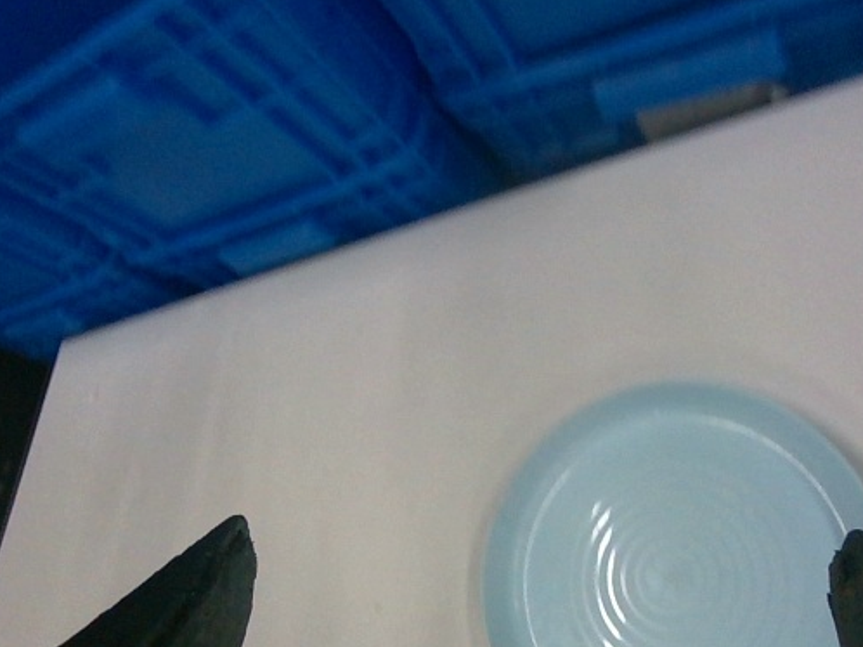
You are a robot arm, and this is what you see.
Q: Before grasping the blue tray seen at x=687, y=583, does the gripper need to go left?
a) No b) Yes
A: a) No
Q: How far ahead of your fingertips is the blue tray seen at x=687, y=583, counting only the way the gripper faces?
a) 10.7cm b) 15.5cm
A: b) 15.5cm
